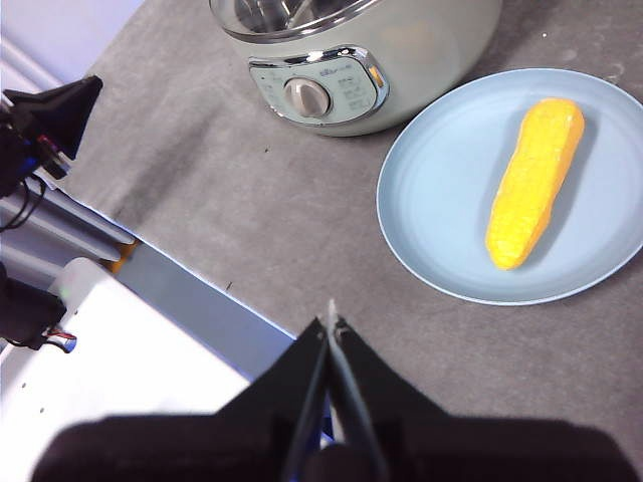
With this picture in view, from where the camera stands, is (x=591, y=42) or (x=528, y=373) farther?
(x=591, y=42)

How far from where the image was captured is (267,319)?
394 millimetres

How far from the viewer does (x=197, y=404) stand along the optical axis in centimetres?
39.3

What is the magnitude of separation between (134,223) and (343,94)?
30.8 cm

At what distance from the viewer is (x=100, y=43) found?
1301mm

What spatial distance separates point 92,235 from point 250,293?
136.0 cm

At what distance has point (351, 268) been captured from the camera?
0.381 meters

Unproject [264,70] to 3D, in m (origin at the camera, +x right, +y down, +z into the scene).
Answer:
(-0.053, -0.138, 0.370)

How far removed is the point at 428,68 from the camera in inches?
14.28

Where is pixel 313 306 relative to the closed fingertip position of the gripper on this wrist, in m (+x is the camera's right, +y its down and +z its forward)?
(-0.013, 0.031, 0.247)

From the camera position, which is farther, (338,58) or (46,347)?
(46,347)

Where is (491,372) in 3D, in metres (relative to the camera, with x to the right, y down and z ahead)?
(0.107, 0.088, 0.302)

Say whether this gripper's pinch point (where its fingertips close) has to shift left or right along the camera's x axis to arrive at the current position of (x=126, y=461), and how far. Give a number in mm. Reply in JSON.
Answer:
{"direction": "left", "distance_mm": 23}

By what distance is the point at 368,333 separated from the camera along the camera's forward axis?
350 millimetres

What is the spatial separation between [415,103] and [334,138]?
3.95 inches

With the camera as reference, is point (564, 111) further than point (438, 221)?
No

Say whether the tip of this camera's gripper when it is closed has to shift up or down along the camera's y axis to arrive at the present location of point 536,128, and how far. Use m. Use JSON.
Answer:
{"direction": "up", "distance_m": 0.105}

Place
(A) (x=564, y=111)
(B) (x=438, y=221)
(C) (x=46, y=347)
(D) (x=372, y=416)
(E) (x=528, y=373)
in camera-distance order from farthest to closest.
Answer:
(C) (x=46, y=347)
(B) (x=438, y=221)
(A) (x=564, y=111)
(E) (x=528, y=373)
(D) (x=372, y=416)

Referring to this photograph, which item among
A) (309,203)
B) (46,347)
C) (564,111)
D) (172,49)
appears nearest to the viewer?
(564,111)

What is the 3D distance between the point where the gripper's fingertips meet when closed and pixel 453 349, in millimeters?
210

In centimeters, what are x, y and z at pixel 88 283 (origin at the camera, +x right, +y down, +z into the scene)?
(-27.4, 5.0, 51.8)

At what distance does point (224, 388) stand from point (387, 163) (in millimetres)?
237

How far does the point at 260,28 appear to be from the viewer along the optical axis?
392mm

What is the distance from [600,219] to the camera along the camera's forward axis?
311 millimetres

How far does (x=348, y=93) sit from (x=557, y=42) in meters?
0.194

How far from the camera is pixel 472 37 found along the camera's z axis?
371 mm

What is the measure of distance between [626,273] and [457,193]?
128 millimetres
